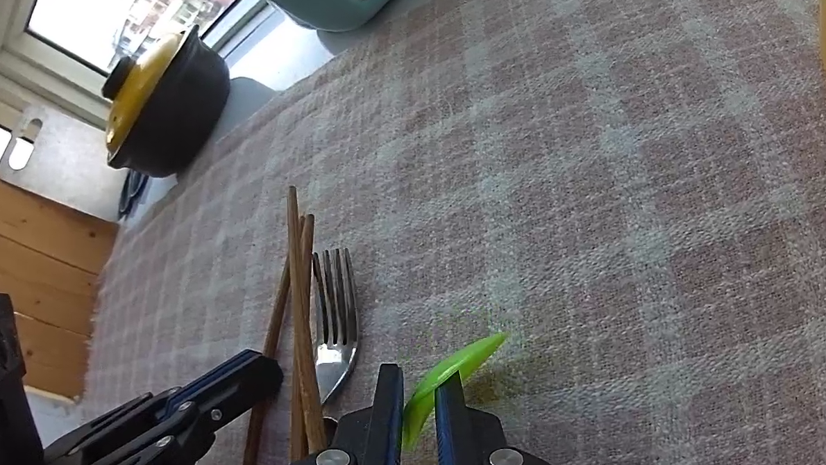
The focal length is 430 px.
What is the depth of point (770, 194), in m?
0.091
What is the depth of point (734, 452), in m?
0.079
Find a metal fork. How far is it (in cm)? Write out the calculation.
Position in the image: (336, 317)
Endpoints: (334, 251), (337, 391)
Size in pixels = sqrt((337 - 334)**2 + (391 - 251)**2) = 140 px
Real size ~ 5.9 cm
Depth = focal length * real size / size in pixels = 430 * 5.9 / 140 = 18.1 cm
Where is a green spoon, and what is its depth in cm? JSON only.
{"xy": [470, 357], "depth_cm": 11.8}
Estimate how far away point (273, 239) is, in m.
0.225
